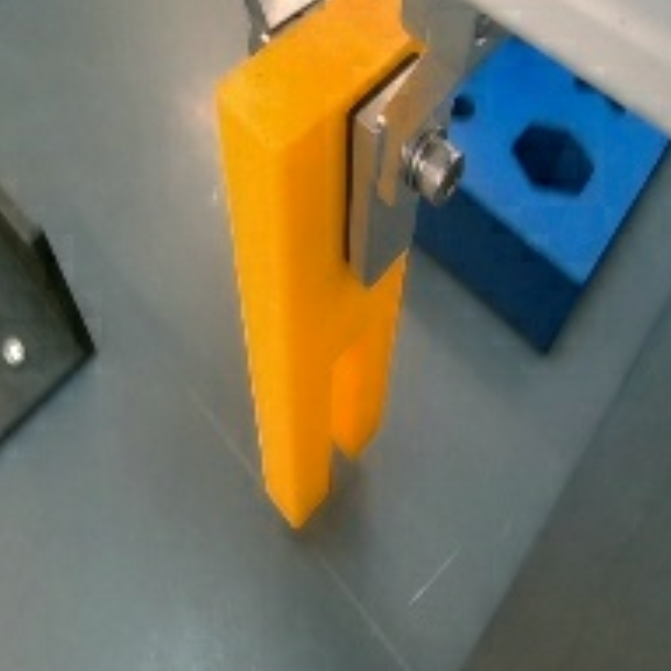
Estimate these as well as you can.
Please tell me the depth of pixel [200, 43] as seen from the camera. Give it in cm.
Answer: Around 39.7 cm.
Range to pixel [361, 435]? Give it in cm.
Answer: The camera is 24.0 cm from pixel [361, 435].
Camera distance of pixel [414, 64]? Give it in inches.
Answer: 4.9 in, roughly.
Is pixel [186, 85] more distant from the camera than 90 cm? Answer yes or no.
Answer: No
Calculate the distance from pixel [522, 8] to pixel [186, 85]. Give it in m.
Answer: About 0.348 m, straight-line.
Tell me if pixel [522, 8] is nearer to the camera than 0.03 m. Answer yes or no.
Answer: No
